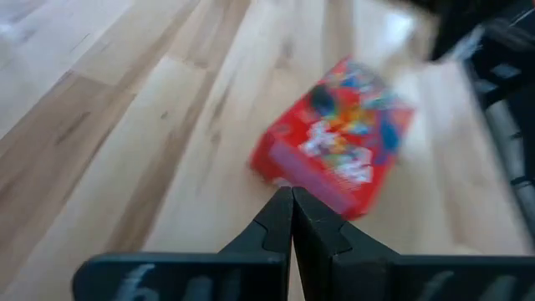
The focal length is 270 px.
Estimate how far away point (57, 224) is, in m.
0.132
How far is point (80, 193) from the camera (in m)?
0.143
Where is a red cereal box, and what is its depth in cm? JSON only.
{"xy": [326, 150], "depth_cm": 16.5}
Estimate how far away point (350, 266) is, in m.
0.051
